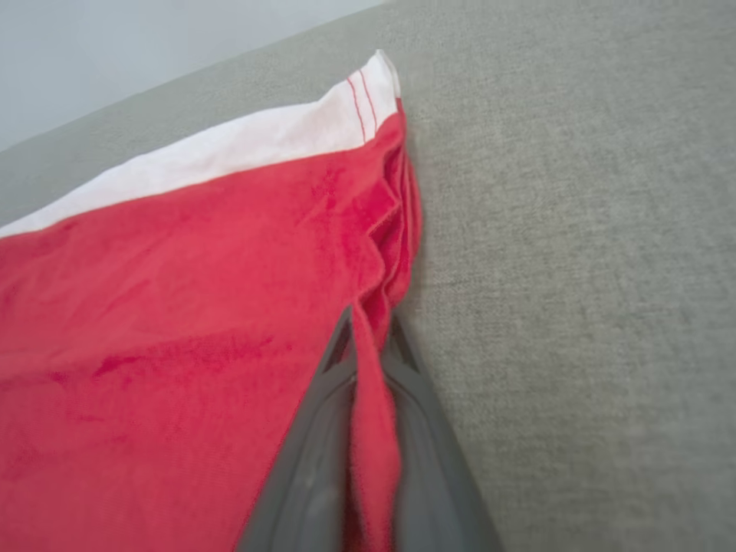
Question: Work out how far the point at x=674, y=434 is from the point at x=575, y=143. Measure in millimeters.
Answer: 93 millimeters

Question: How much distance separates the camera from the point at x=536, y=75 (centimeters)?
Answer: 15.1 centimeters

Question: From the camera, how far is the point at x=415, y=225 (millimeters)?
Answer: 126 millimeters

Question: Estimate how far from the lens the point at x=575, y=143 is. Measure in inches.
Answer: 4.9 inches

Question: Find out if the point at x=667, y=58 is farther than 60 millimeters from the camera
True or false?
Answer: true

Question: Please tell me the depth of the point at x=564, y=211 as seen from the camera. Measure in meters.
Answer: 0.112 meters

